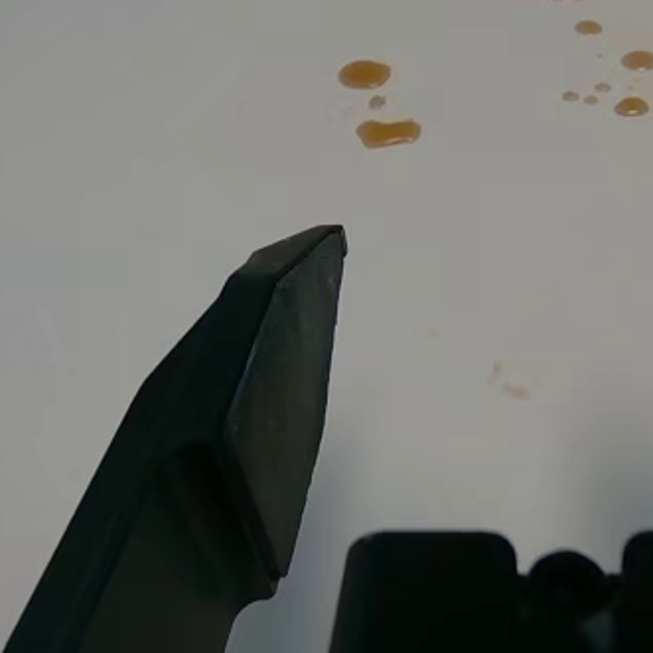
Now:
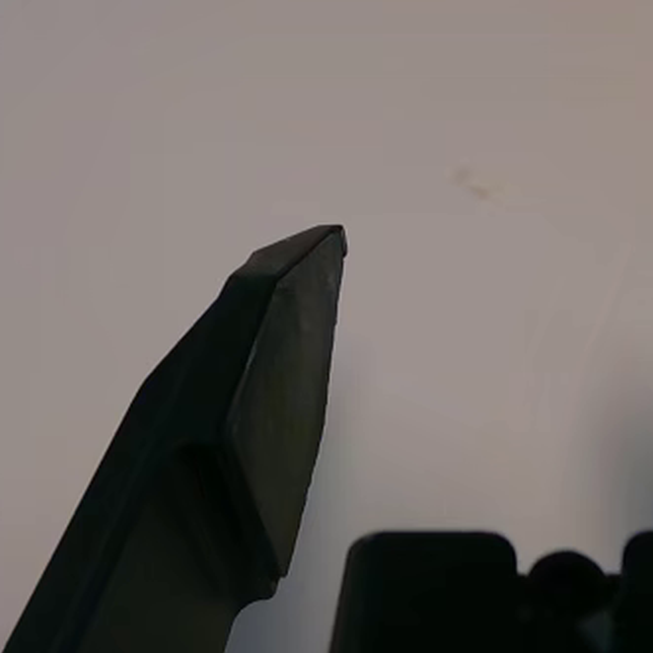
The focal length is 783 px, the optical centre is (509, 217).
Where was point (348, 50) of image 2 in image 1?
[359, 201]
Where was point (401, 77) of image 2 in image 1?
[414, 225]
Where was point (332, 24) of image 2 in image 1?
[342, 176]
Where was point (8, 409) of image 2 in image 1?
hidden
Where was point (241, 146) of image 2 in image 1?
hidden
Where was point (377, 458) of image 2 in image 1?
hidden
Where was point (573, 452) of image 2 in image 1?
hidden
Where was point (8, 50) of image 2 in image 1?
[30, 237]
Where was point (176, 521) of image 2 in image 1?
on the gripper
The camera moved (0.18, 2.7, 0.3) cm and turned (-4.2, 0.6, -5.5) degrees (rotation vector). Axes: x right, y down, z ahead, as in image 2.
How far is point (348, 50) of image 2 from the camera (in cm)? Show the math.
In image 1: (359, 201)
Lens distortion: small
Without the rotation = (359, 201) rotated by (4.2, -0.6, 5.5) degrees = (355, 129)
Disparity in y = 129 - 50 = 79 px
Pixels from centre = 129 - 217 = -88 px
Depth = (focal length * move down - pixels from centre * move ahead) / disparity = (783 * 2.7 - (-88) * 0.3) / 79 = (2114.1 - (-26.4)) / 79 = 2140.5 / 79 = 27.1 cm
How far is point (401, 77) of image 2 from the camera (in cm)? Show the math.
In image 1: (414, 225)
Lens distortion: small
Without the rotation = (414, 225) rotated by (4.2, -0.6, 5.5) degrees = (408, 158)
Disparity in y = 158 - 77 = 81 px
Pixels from centre = 158 - 217 = -59 px
Depth = (focal length * move down - pixels from centre * move ahead) / disparity = (783 * 2.7 - (-59) * 0.3) / 81 = (2114.1 - (-17.7)) / 81 = 2131.8 / 81 = 26.3 cm
